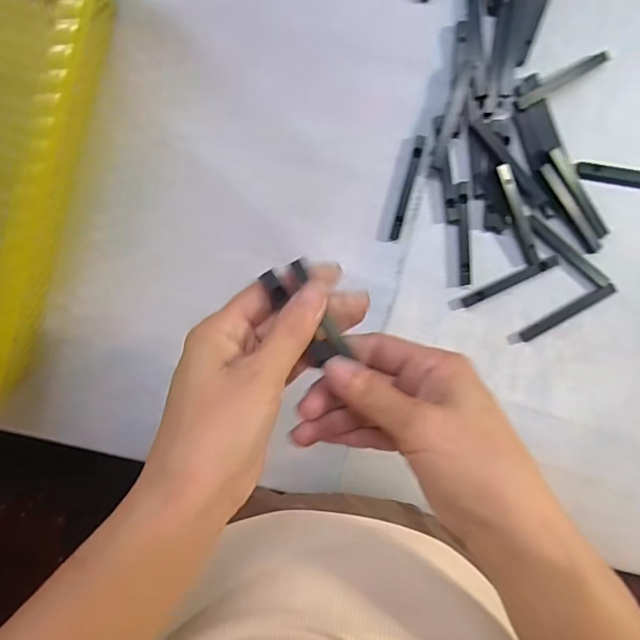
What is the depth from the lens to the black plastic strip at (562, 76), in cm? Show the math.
Edge pixels: (515, 106), (607, 51)
Physical size across the view ≈ 7.6 cm
Size in the image = sqrt((607 - 515)^2 + (106 - 51)^2) = 107 px
Focal length ≈ 500 px
Depth = focal length * physical size / size in the image = 500 * 7.6 / 107 = 35.5 cm
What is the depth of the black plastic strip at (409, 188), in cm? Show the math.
Edge pixels: (422, 135), (392, 241)
Physical size across the view ≈ 8.2 cm
Size in the image = sqrt((422 - 392)^2 + (241 - 135)^2) = 110 px
Depth = focal length * physical size / size in the image = 500 * 8.2 / 110 = 37.3 cm
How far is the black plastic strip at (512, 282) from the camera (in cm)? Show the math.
Edge pixels: (459, 305), (558, 258)
Physical size across the view ≈ 8.2 cm
Size in the image = sqrt((558 - 459)^2 + (305 - 258)^2) = 110 px
Depth = focal length * physical size / size in the image = 500 * 8.2 / 110 = 37.3 cm
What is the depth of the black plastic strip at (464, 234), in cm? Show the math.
Edge pixels: (461, 181), (465, 285)
Physical size across the view ≈ 7.8 cm
Size in the image = sqrt((465 - 461)^2 + (285 - 181)^2) = 104 px
Depth = focal length * physical size / size in the image = 500 * 7.8 / 104 = 37.5 cm
